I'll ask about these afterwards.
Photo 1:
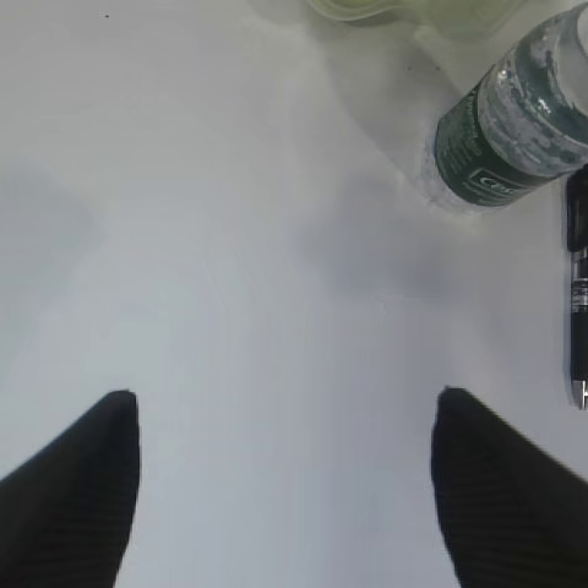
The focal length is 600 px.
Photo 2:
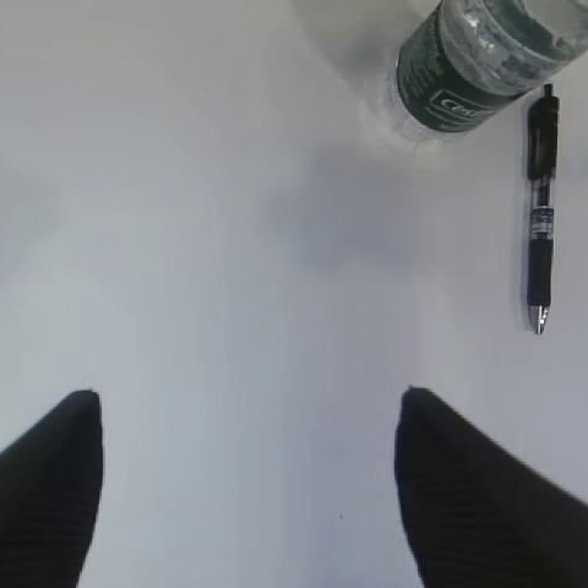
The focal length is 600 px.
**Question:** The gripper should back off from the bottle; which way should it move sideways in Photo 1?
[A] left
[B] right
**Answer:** [A]

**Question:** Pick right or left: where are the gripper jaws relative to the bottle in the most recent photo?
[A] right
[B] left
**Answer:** [B]

